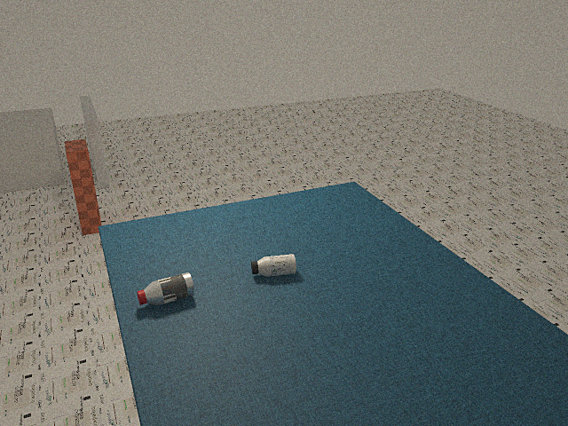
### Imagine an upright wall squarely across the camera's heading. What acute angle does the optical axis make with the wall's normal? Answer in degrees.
28

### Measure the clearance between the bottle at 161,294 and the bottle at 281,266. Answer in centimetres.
14.5

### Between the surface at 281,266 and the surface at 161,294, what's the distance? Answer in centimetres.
27.9

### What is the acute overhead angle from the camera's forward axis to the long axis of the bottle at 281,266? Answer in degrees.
78

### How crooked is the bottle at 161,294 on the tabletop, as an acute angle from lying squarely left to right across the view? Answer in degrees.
28

